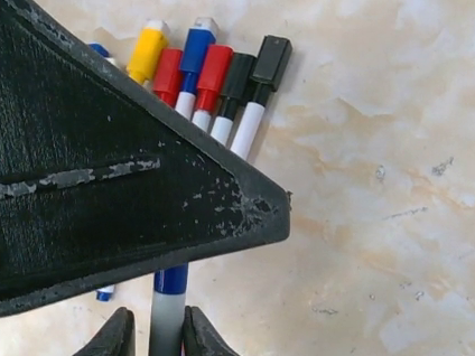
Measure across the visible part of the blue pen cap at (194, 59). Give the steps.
True size ≈ 3.9 cm
Endpoints: (184, 91), (208, 18)
Size in pixels = √((208 − 184)² + (91 − 18)²) = 77 px
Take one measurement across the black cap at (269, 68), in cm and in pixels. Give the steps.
True size ≈ 3.2 cm
Endpoints: (258, 101), (280, 37)
Size in pixels = √((280 − 258)² + (101 − 37)²) = 68 px
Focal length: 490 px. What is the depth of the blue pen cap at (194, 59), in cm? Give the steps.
Distance = focal length × true size ÷ size in pixels = 490 × 3.9 ÷ 77 = 24.8 cm
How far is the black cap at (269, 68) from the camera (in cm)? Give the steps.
Distance = focal length × true size ÷ size in pixels = 490 × 3.2 ÷ 68 = 23.1 cm
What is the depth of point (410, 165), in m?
0.22
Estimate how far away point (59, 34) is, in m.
0.09
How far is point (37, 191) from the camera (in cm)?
9.8
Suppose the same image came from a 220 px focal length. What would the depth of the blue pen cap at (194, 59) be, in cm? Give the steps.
Distance = focal length × true size ÷ size in pixels = 220 × 3.9 ÷ 77 = 11.1 cm
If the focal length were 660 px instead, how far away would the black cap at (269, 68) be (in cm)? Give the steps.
Distance = focal length × true size ÷ size in pixels = 660 × 3.2 ÷ 68 = 31.1 cm
